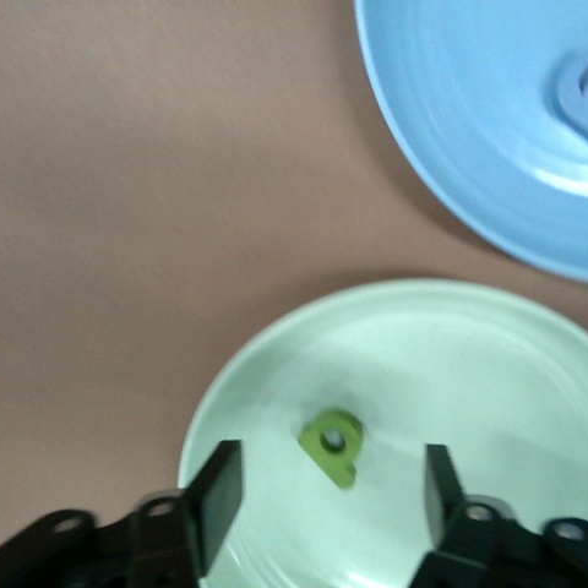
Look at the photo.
> Estimate the straight-line distance from the gripper tips to the small green letter at pixel [335, 446]. Give it in cm.
3.6
